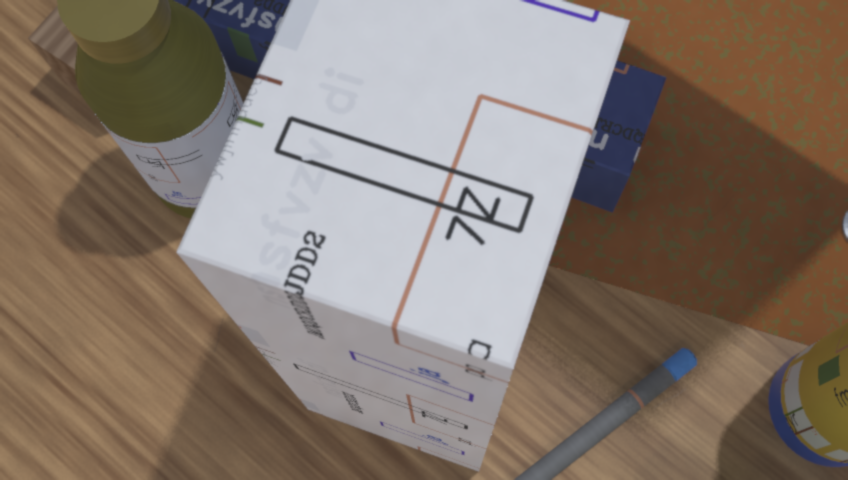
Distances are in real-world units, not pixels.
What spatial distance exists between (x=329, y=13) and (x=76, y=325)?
0.235 meters

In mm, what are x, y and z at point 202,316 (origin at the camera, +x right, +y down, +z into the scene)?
(-87, 30, 398)

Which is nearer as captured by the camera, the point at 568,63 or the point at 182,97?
the point at 568,63

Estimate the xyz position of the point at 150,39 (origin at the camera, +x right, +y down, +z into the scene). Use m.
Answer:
(-0.081, -0.059, 0.299)

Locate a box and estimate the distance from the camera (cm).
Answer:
(403, 202), 19.7 cm

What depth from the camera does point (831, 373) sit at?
0.320 meters

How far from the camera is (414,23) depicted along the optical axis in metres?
0.209

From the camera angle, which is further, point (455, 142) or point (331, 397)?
point (331, 397)

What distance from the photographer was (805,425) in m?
0.351

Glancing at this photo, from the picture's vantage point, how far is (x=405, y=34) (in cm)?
20.9

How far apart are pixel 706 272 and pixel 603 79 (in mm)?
214

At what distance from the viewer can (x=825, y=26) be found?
432 mm

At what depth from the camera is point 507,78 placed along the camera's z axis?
0.205 m

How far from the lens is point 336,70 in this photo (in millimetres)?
206

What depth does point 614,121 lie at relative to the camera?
1.233ft

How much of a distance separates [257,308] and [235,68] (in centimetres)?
22.6

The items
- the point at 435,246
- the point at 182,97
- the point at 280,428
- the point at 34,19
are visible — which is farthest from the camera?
the point at 34,19
